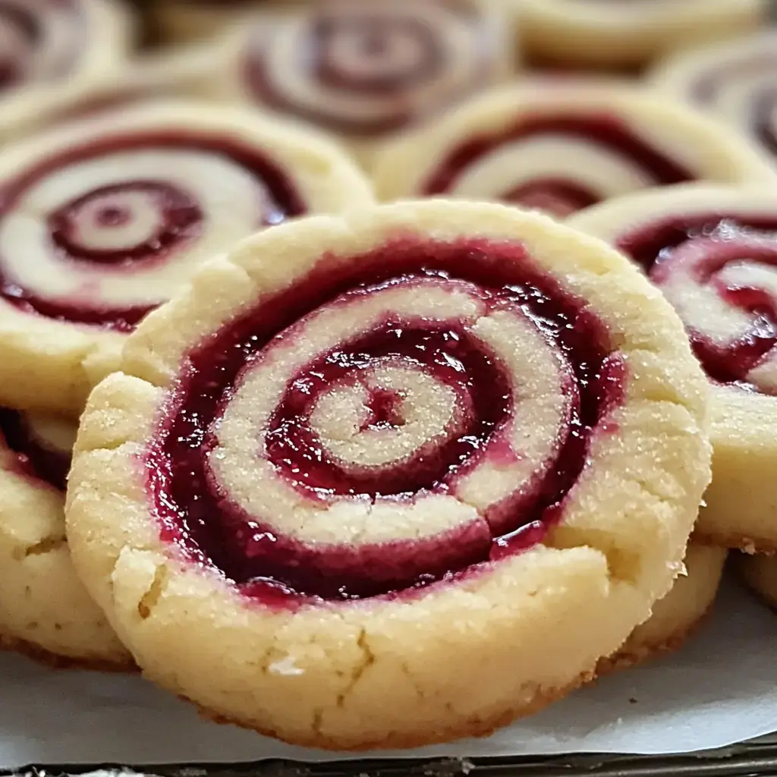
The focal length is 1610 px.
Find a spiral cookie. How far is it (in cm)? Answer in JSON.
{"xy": [389, 476], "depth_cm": 15.6}
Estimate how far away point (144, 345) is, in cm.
16.6
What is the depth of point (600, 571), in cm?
14.8
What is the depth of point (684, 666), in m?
0.165
